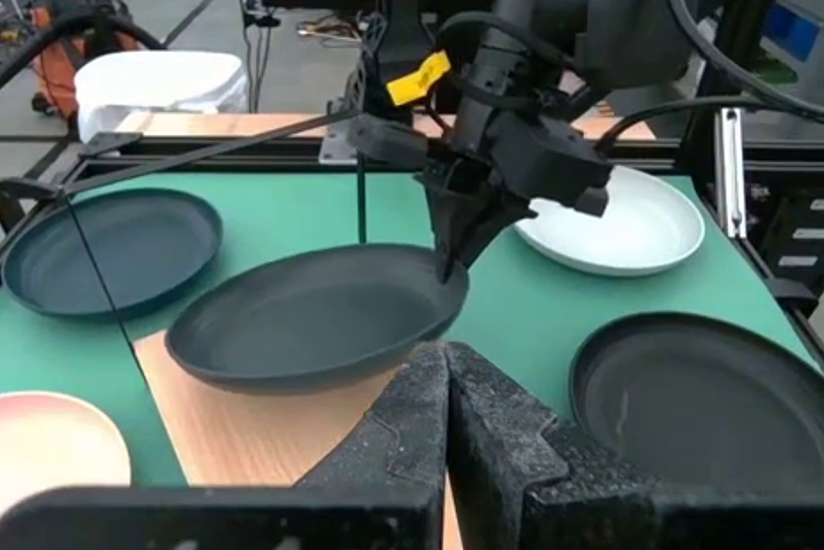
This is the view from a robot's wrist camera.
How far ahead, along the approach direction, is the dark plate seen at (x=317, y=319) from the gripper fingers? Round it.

Something like 26 centimetres.

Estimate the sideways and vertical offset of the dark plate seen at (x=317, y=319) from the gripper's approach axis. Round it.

The sideways and vertical offset from the gripper's axis to the dark plate seen at (x=317, y=319) is 6 centimetres left and 11 centimetres down.

